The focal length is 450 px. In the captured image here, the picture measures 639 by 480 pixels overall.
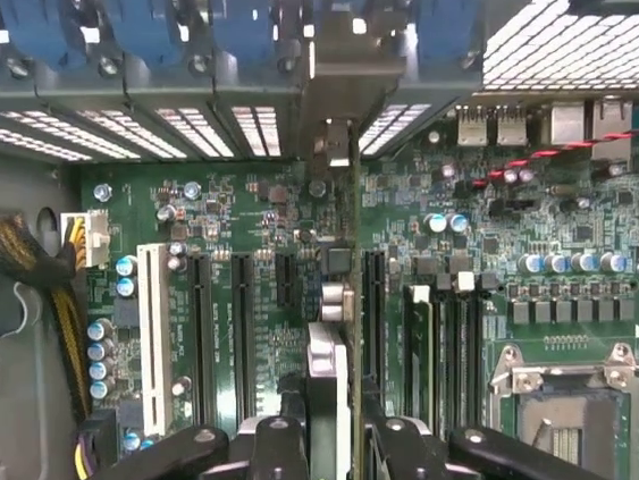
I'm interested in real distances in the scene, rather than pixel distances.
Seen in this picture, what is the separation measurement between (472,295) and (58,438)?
0.653 feet

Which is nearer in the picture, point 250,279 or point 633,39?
point 633,39

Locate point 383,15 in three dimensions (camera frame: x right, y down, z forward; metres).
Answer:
(0.014, -0.050, 0.099)

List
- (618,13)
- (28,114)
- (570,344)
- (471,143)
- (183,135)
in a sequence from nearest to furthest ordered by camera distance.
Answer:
(618,13)
(28,114)
(183,135)
(471,143)
(570,344)

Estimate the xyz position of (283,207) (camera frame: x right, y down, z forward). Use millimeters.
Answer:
(-17, -16, 212)

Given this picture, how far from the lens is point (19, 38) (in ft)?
0.286

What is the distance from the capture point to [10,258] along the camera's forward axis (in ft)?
0.454

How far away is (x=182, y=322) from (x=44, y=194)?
0.270ft

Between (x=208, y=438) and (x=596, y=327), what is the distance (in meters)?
0.204

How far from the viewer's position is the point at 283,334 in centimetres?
21.3

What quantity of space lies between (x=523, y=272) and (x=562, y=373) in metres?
0.052

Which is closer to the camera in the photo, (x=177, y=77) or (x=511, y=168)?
(x=177, y=77)

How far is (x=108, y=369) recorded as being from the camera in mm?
204

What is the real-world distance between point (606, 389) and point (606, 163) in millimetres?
111

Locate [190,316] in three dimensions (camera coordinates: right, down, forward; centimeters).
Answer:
(-6.2, 3.6, 21.0)

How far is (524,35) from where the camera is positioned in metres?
0.127

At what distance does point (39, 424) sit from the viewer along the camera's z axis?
0.584 ft

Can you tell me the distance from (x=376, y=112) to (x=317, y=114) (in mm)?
17

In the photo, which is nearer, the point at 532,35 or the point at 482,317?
the point at 532,35

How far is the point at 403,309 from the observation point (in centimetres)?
21.6

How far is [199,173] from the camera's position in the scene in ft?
0.686

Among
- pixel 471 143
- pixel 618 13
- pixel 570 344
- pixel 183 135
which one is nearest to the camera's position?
pixel 618 13

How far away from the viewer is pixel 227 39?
0.310ft
